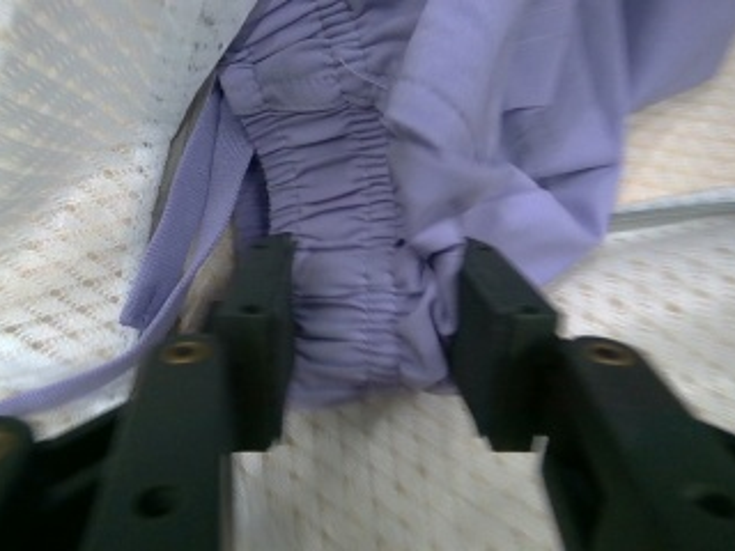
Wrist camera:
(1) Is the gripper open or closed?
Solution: The gripper is open.
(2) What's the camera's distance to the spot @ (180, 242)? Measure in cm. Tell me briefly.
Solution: Close to 10.7 cm.
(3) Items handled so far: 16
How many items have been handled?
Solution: 16 items have been handled so far.
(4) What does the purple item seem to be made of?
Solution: Woven fabric
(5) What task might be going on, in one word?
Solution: Laundry
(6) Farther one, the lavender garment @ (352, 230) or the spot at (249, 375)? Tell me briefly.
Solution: The lavender garment @ (352, 230) is more distant.
